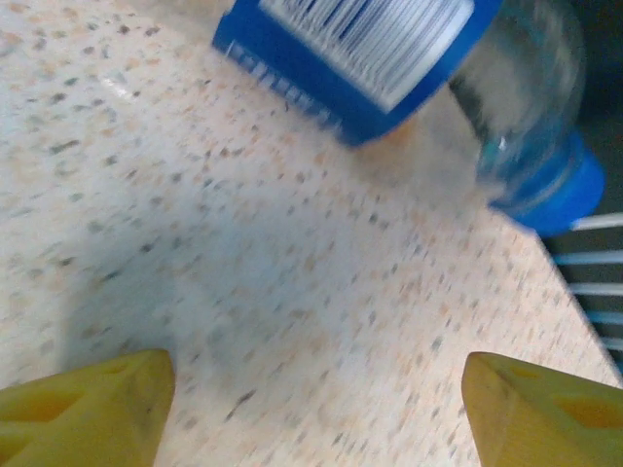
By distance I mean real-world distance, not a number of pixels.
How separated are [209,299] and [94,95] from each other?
0.195ft

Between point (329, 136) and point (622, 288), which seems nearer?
point (329, 136)

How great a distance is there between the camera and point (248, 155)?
0.111 m

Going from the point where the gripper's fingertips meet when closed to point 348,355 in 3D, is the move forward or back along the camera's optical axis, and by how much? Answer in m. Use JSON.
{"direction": "forward", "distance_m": 0.027}

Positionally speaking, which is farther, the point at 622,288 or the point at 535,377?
the point at 622,288

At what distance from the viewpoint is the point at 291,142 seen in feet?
0.385

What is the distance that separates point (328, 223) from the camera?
121 millimetres

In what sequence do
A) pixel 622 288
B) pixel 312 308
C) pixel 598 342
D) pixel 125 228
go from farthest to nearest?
pixel 598 342, pixel 622 288, pixel 312 308, pixel 125 228

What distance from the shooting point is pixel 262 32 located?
3.86 inches

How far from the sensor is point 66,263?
0.290ft

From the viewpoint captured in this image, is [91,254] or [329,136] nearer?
[91,254]

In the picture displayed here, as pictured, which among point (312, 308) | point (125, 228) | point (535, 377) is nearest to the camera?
point (535, 377)

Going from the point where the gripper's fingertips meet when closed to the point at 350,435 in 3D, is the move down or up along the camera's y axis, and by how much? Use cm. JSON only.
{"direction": "down", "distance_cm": 2.9}

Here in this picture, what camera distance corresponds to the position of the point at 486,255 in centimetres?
15.2

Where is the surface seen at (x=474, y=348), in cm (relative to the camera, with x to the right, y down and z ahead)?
(6.3, 4.5, 14.5)

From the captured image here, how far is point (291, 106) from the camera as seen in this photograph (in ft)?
0.387

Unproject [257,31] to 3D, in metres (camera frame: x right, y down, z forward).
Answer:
(-0.014, -0.053, 0.098)

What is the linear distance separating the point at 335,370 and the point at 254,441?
0.031 m

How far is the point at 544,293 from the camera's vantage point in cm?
16.7

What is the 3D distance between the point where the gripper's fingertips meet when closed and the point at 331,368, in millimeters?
26

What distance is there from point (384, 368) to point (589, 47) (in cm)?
11.9

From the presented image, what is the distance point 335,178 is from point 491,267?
0.078 meters

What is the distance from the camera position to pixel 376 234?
5.07 inches

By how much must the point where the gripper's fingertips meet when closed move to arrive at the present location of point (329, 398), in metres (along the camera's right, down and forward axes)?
(0.004, 0.017, 0.023)

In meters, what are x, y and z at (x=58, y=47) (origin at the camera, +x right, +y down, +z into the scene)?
(-0.061, -0.045, 0.091)

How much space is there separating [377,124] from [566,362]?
146mm
